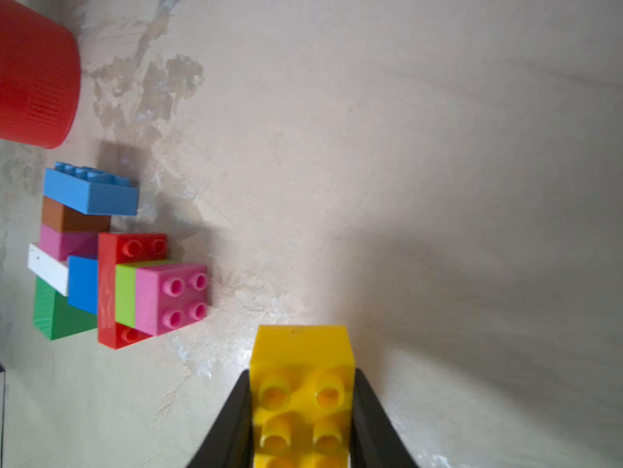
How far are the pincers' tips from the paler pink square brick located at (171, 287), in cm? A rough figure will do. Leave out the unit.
9
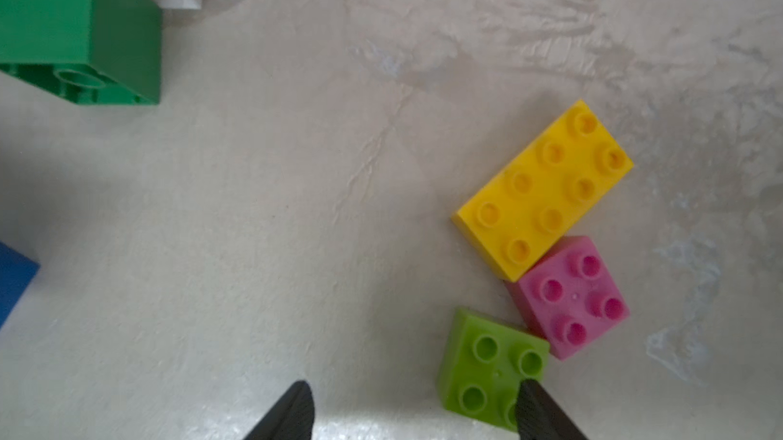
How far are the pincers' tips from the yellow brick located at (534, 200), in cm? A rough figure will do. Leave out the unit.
8
